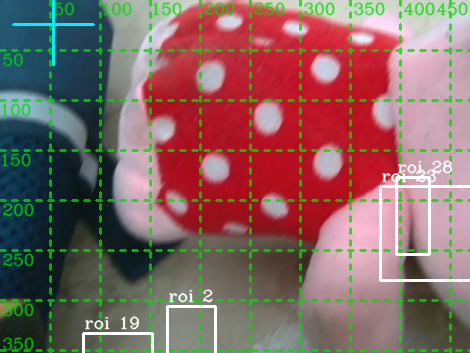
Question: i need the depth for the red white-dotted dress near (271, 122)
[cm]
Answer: 12.2 cm from the camera.

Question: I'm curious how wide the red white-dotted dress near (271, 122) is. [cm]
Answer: My estimate is 6.5 cm.

